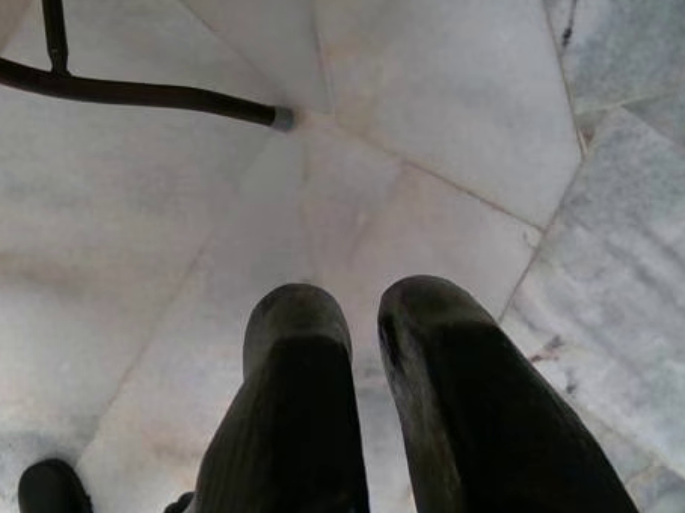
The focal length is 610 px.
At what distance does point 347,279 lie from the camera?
2.202ft

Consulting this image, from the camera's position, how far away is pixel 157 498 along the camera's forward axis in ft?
2.06

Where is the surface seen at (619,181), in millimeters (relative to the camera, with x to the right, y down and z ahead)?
(302, -81, 703)

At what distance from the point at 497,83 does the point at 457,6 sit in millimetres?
100

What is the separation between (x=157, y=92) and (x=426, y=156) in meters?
0.30

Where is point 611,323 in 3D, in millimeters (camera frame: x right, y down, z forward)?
(290, 74, 684)

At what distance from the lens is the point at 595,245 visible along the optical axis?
693mm

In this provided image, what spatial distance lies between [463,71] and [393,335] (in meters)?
0.67

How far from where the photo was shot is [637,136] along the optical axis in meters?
0.71

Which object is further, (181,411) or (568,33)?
(568,33)

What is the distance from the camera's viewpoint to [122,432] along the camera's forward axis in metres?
0.63

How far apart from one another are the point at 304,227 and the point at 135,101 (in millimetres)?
219

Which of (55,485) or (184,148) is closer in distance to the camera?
(55,485)

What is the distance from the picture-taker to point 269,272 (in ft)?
2.19

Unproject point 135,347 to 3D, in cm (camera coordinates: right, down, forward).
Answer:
(-22.8, 10.0, 64.6)

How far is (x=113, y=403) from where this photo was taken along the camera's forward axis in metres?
0.64

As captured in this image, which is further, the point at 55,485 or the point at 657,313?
the point at 657,313

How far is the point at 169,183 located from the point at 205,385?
0.23 m

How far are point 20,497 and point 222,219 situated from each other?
36.9cm

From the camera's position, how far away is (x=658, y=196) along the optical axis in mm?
703

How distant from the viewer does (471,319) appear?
0.272 feet
